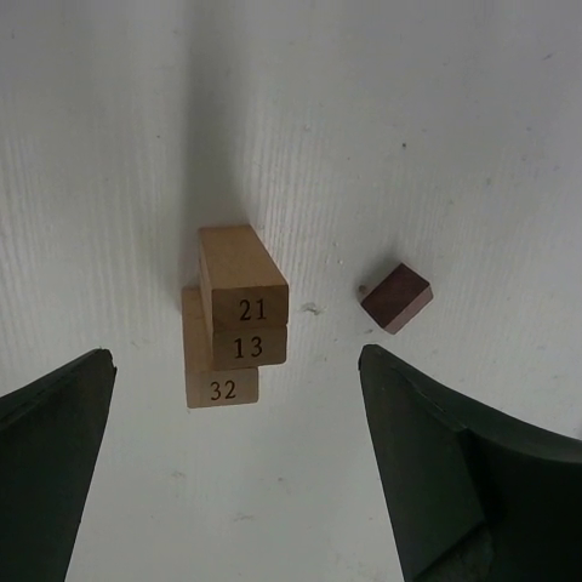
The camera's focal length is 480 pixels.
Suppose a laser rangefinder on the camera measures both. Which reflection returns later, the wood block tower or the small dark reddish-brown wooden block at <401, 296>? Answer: the small dark reddish-brown wooden block
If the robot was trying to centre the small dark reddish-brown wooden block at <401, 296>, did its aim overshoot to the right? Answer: no
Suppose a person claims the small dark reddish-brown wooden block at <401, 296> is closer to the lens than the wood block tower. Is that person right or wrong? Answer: wrong
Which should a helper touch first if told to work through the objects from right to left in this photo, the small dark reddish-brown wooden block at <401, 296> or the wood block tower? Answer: the small dark reddish-brown wooden block
